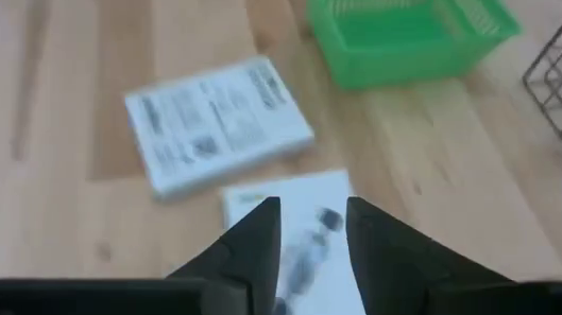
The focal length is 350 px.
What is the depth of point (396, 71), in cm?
27.7
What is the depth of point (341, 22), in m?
0.334
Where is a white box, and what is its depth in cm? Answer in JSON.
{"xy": [218, 120], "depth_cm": 25.1}
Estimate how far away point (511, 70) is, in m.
0.325
